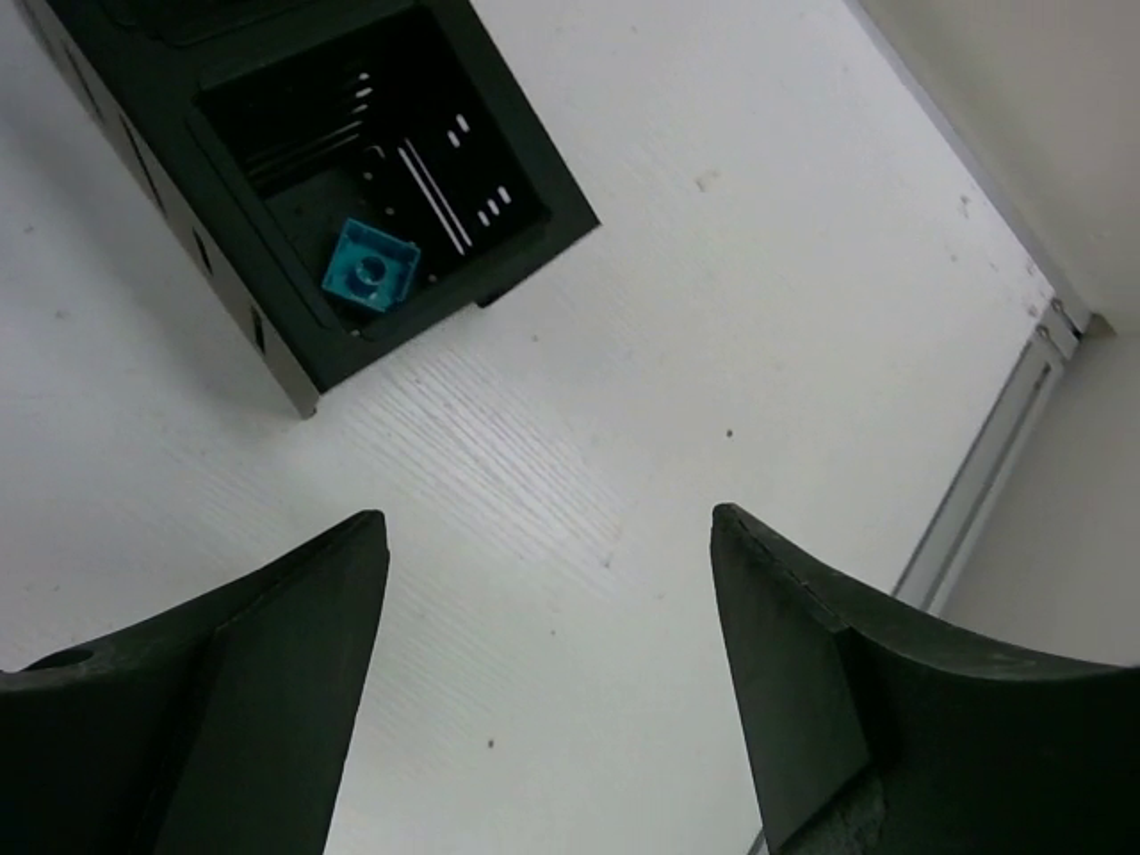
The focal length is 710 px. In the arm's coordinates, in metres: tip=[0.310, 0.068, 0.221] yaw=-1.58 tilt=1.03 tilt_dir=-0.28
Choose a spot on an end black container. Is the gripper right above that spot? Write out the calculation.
End black container: pixel (275, 123)
Where the gripper would land: (392, 513)
Offset right in the image: about -0.056 m
Offset up in the image: about 0.131 m
Image right, in the arm's axes = (cos(yaw), sin(yaw)) = (cos(-1.58), sin(-1.58)) = (-0.009, -1.000)
Image up, in the arm's axes = (-sin(yaw), cos(yaw)) = (1.000, -0.009)
Move = offset right * image right + offset up * image up = -0.056 * (-0.009, -1.000) + 0.131 * (1.000, -0.009) = (0.132, 0.055) m
Target = tip + move = (0.310, 0.068) + (0.132, 0.055) = (0.442, 0.123) m
Distance to move = sqrt(0.132^2 + 0.055^2) = 0.143 m
Lined up (within 0.02 m)? 0.143 >= 0.02, so no
